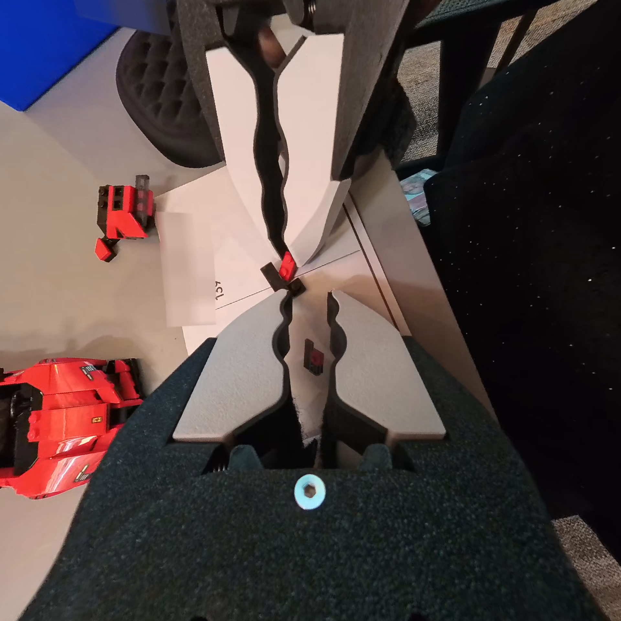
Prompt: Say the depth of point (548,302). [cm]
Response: 13.3 cm.

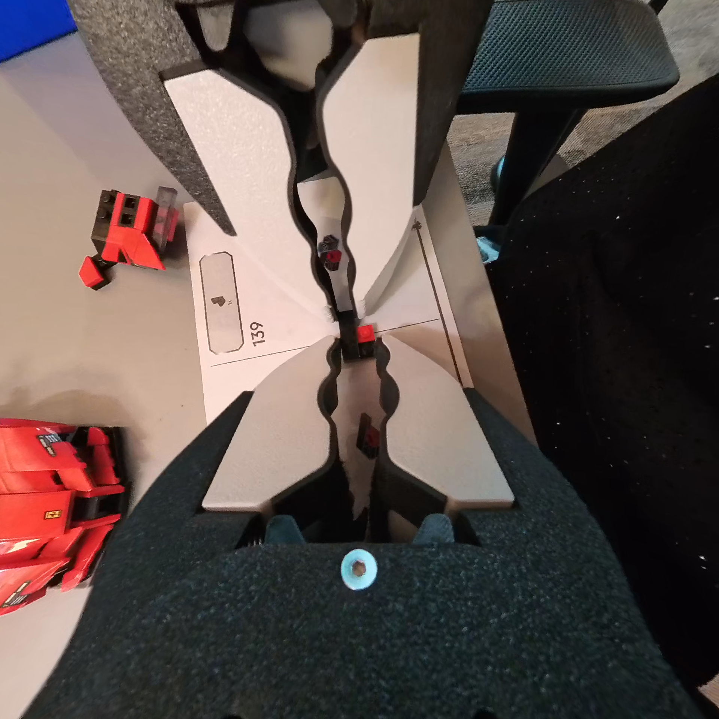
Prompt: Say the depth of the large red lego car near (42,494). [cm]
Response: 11.3 cm.

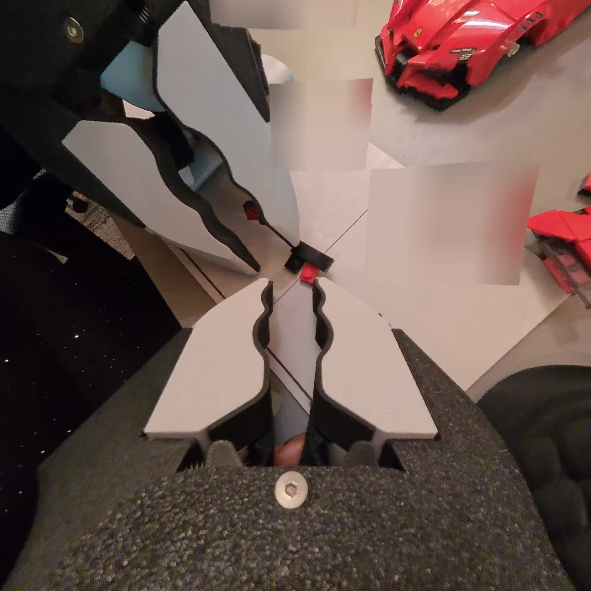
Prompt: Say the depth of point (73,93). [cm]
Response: 10.0 cm.

